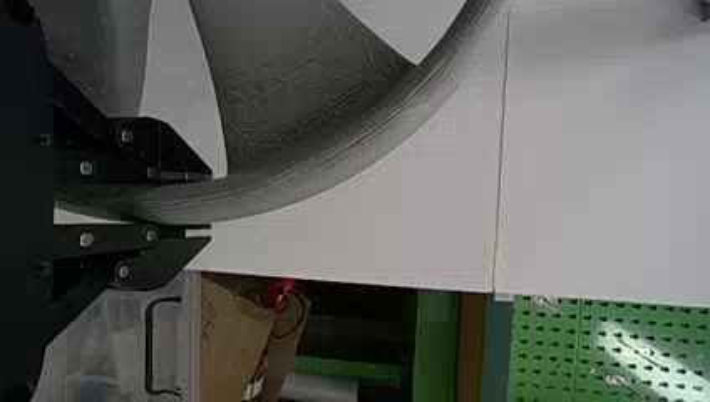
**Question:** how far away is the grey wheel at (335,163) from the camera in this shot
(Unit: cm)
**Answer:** ~11.8 cm.

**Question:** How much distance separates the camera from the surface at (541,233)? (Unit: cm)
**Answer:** ~36.5 cm.

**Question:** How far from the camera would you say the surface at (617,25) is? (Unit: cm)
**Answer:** ~35.4 cm.

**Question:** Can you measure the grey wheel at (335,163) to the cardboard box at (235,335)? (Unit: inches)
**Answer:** ~28.3 in.

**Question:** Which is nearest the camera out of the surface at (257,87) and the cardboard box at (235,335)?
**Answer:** The surface at (257,87).

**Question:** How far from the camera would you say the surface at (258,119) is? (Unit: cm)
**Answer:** ~14.0 cm.

